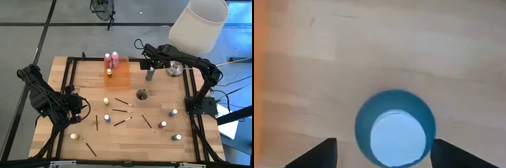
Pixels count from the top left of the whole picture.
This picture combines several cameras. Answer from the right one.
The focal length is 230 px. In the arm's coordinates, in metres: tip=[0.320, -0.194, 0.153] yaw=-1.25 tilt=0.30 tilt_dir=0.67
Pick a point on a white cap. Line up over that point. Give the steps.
White cap: pixel (395, 130)
Spot straight below the gripper: (386, 145)
Offset right in the picture ≈ 0.005 m
Offset up in the picture ≈ 0.008 m
Picture right, in the arm's axes = (cos(yaw), sin(yaw)) = (cos(-1.25), sin(-1.25)) = (0.315, -0.949)
Picture up, in the arm's axes = (-sin(yaw), cos(yaw)) = (0.949, 0.315)
Move = offset right · picture right + offset up · picture up = 0.005 · (0.315, -0.949) + 0.008 · (0.949, 0.315) = (0.009, -0.002) m
Target = tip + move = (0.320, -0.194) + (0.009, -0.002) = (0.329, -0.196) m
Distance to move = √(0.009² + (-0.002)²) = 0.009 m
Lined up already (within 0.02 m)? 0.009 < 0.02, so yes
